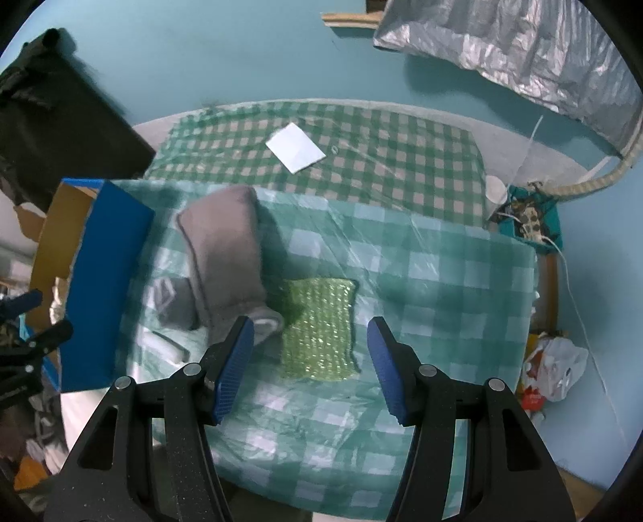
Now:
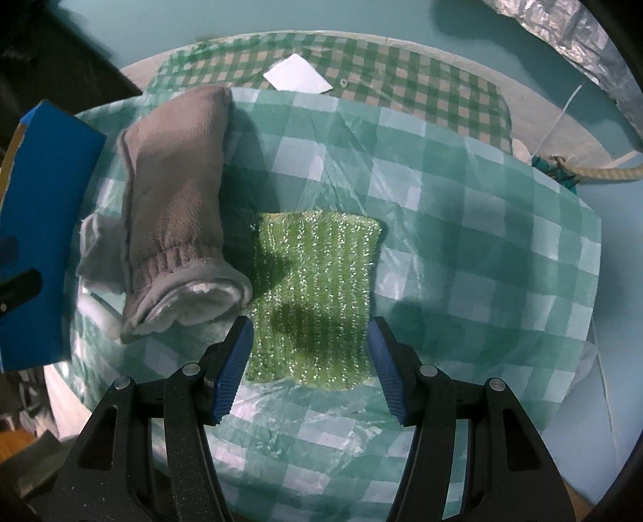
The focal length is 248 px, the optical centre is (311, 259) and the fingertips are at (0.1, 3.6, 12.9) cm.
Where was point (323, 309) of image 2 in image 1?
[324, 332]
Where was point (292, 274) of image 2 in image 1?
[305, 314]
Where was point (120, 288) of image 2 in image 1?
[187, 327]
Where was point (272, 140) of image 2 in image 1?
[287, 230]
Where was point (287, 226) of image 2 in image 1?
[301, 287]
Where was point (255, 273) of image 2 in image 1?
[284, 314]
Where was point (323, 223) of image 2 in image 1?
[321, 285]
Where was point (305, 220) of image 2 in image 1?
[311, 283]
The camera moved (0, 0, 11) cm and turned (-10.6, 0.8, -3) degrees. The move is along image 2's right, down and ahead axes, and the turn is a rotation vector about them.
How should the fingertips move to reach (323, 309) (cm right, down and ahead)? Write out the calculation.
Match in image 1: (324, 332)
Lens distortion: too large to triangulate
Depth by eye ~ 13.5 cm
Right of the camera = (x - centre x) * depth / focal length = (323 - 311) * 13.5 / 248 = 0.7 cm
Down from the camera = (y - centre y) * depth / focal length = (309 - 259) * 13.5 / 248 = 2.7 cm
From the fingertips = (right, down, depth) - fingertips = (0.7, 2.7, 13.5) - (0.1, 3.6, 12.9) = (0.6, -0.9, 0.6) cm
If I closed now, would that point be between the fingertips? maybe
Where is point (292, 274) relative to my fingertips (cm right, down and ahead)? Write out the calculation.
Match in image 1: (305, 314)
Lens distortion: small
Without the rotation = (305, 314) rotated by (10.6, -0.8, 3) degrees = (300, 267)
Parallax in x = 300 - 292 = 8 px, too small to triangulate
Depth by eye ~ 13.7 cm
Right of the camera = (x - centre x) * depth / focal length = (292 - 311) * 13.7 / 248 = -1.0 cm
Down from the camera = (y - centre y) * depth / focal length = (274 - 259) * 13.7 / 248 = 0.8 cm
From the fingertips = (right, down, depth) - fingertips = (-1.0, 0.8, 13.7) - (0.1, 3.6, 12.9) = (-1.1, -2.8, 0.8) cm
If I closed now, would that point be between the fingertips? no
